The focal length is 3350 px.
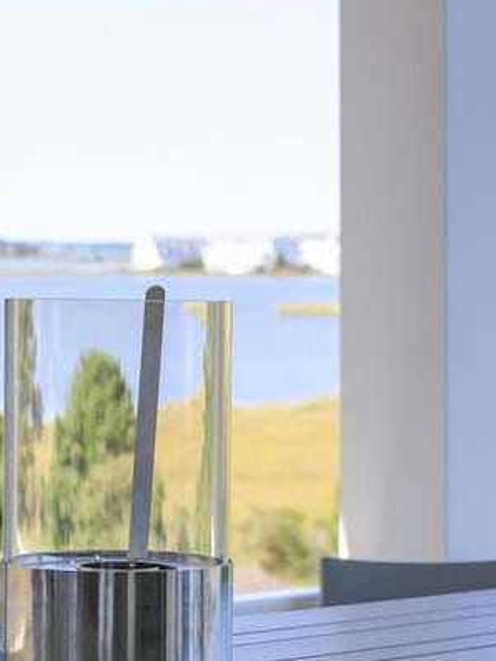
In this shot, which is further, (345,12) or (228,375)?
(345,12)

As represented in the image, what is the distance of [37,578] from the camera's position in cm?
352

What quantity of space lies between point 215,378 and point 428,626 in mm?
1000

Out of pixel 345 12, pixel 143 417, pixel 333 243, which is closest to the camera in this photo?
pixel 143 417

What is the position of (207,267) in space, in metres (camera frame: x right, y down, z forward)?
(-0.36, -0.55, 29.37)

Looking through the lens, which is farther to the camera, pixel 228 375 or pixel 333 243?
pixel 333 243

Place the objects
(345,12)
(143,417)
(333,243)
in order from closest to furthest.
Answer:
(143,417) < (345,12) < (333,243)

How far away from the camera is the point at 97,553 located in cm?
367

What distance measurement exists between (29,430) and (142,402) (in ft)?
0.42

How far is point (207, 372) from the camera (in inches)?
147

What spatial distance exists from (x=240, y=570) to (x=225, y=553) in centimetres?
2361

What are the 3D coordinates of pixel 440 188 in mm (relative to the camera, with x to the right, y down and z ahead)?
(375, -276, 6534)

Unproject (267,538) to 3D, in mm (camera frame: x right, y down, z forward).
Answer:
(155, 1685, 27087)

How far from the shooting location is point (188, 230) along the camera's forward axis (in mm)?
30169

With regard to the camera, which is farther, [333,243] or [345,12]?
[333,243]

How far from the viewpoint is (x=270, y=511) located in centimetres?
2714

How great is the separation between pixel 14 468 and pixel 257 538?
76.9ft

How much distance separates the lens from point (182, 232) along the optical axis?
99.0 feet

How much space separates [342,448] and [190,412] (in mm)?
3116

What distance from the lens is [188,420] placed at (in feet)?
12.2

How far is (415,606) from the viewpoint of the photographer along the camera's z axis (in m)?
5.05

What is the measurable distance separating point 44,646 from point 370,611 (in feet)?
4.69

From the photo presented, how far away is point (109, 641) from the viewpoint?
3.53 meters
